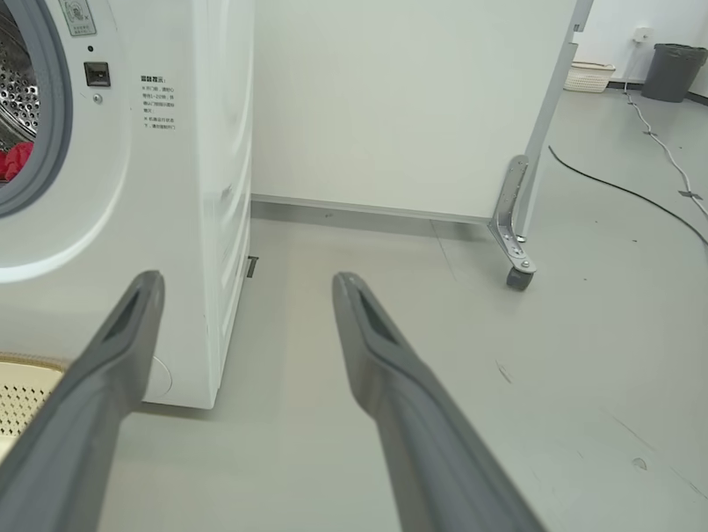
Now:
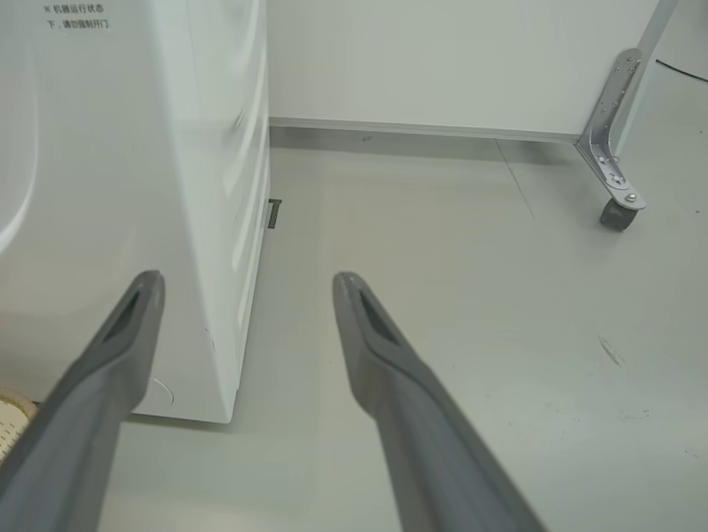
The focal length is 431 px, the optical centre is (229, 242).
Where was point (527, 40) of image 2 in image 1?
[444, 146]
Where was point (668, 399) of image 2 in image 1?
[547, 411]
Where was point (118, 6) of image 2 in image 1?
[181, 121]
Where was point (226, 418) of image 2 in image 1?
[210, 406]
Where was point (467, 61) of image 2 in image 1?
[402, 159]
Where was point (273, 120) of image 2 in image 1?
[256, 195]
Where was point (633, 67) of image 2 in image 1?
[523, 168]
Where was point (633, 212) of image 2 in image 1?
[529, 275]
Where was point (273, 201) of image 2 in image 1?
[252, 258]
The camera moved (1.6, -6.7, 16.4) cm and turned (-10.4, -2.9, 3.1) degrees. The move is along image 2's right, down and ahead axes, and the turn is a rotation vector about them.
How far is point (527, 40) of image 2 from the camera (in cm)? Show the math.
Same point in image 1: (444, 146)
Lens distortion: too large to triangulate
Estimated depth ≈ 64.3 cm
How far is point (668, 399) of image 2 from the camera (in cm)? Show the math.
Same point in image 1: (547, 411)
Lens distortion: too large to triangulate
Estimated depth ≈ 44.9 cm
